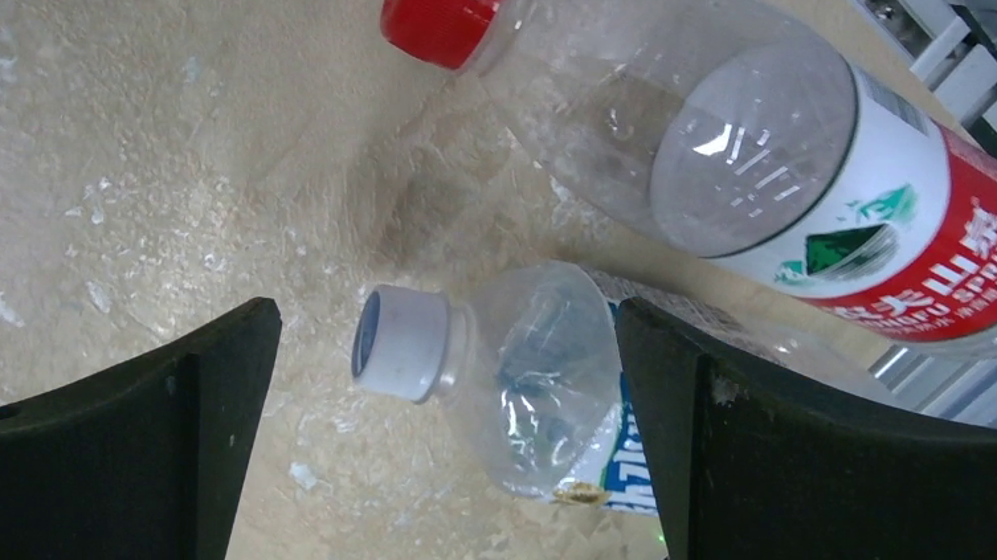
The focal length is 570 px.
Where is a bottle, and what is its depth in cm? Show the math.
Pixel: (686, 106)
Edges: (664, 243), (765, 5)
Apparent size = sqrt((765 - 664)^2 + (243 - 5)^2) = 259 px
True size ≈ 6.1 cm
Distance = focal length * true size / apparent size = 570 * 6.1 / 259 = 13.4 cm
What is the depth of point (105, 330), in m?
0.181
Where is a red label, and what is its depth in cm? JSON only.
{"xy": [939, 302], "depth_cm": 15.3}
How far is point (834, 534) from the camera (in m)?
0.067
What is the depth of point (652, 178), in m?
0.145
